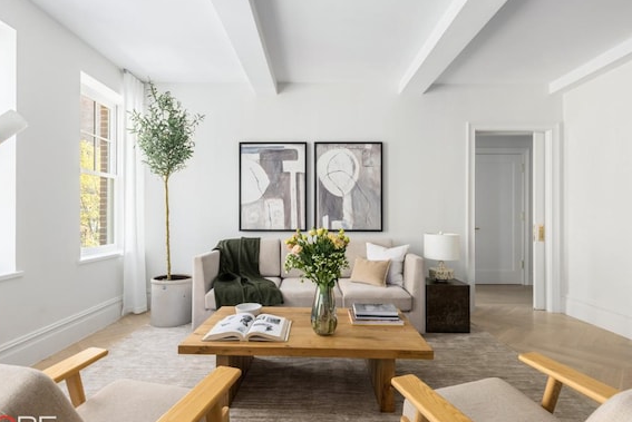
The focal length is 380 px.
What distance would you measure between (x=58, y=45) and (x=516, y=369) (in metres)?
4.39

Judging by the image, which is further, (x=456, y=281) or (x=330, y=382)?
(x=456, y=281)

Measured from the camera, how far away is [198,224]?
14.4ft

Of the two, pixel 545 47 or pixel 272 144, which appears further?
pixel 272 144

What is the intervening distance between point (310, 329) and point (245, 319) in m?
0.41

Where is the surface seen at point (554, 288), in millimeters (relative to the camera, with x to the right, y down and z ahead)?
(2723, 892, 4335)

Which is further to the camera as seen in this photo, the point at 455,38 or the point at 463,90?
the point at 463,90

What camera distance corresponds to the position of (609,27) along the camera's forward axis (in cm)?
309

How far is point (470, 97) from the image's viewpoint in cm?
443

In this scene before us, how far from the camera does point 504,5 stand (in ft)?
8.97

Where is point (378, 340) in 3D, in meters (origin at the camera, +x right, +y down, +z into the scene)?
(0.35, 0.74, 2.14)

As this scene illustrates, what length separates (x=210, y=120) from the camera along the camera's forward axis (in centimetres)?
440

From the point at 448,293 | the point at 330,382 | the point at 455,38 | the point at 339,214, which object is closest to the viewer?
the point at 330,382

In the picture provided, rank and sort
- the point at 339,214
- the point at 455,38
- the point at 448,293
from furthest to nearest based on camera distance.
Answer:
the point at 339,214, the point at 448,293, the point at 455,38

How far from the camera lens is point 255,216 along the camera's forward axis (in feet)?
14.3

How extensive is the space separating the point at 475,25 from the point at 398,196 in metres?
2.03

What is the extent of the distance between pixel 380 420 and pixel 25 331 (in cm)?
259

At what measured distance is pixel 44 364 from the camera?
2.76 m

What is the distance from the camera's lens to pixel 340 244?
2.14m

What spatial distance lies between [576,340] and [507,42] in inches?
108

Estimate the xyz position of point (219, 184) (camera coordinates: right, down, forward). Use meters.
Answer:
(-1.13, -0.31, 4.39)

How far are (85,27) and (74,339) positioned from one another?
2.67 metres

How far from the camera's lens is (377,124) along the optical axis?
4.43 meters
